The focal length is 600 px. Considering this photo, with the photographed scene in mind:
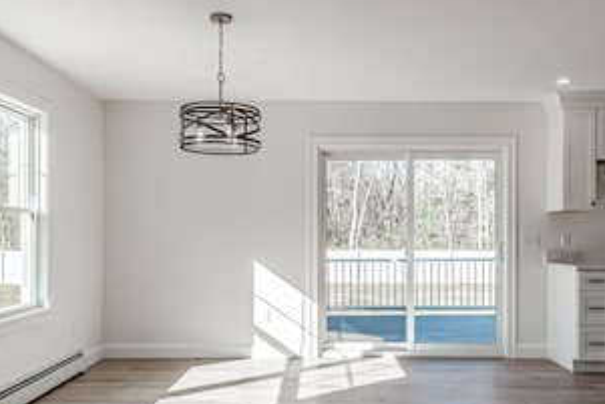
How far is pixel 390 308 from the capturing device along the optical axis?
5.76m

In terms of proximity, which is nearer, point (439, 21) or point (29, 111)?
point (439, 21)

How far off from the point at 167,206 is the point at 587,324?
3.94 meters

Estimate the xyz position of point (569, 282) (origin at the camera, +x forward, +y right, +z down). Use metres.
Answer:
(5.22, 2.37, 0.72)

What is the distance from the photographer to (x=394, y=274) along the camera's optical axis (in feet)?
18.8

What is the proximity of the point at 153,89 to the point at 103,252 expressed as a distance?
1.64 meters

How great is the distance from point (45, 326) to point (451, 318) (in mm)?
3715

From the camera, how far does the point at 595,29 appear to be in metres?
3.67

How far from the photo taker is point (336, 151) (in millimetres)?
5766

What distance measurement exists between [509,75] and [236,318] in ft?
10.7

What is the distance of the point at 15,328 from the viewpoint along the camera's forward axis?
4067 mm

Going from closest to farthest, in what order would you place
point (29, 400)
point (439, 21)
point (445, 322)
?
point (439, 21) < point (29, 400) < point (445, 322)

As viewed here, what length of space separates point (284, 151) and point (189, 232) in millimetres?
1184

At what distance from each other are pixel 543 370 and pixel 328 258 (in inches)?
85.4

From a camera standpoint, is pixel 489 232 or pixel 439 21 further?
pixel 489 232

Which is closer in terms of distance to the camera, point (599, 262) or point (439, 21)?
point (439, 21)

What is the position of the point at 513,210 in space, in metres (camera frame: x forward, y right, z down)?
(5.66, 2.02, 0.08)

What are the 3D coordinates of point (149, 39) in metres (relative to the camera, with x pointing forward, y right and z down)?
(3.92, -0.98, -1.05)

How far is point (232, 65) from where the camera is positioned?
14.9 ft

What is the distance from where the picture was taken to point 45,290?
4605 mm

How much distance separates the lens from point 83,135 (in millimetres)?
5328

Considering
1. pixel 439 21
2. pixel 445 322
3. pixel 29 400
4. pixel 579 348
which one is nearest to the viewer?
pixel 439 21

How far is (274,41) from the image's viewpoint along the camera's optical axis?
156 inches
